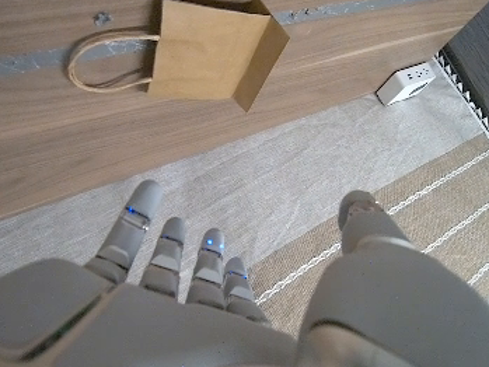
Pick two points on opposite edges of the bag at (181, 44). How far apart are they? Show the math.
Actual size: about 18.9 cm
Opposite edges: (94, 33), (278, 57)
Size in pixels = sqrt((278 - 94)^2 + (57 - 33)^2) = 186 px
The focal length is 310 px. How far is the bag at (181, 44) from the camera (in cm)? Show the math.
Distance = focal length * actual size / size in pixels = 310 * 18.9 / 186 = 31.5 cm
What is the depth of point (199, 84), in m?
0.377
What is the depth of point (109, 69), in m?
0.322
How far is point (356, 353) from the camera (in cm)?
4.8
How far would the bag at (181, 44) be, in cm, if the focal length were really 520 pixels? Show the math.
Distance = focal length * actual size / size in pixels = 520 * 18.9 / 186 = 52.8 cm
